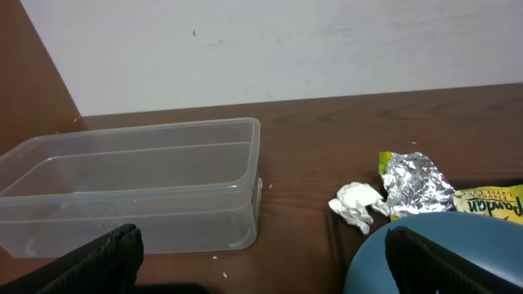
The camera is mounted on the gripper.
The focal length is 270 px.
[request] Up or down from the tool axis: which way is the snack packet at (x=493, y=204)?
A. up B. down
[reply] B
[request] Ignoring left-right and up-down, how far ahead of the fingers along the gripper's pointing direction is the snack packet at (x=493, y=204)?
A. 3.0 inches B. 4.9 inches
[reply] B
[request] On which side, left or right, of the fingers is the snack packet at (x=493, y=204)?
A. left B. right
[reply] B
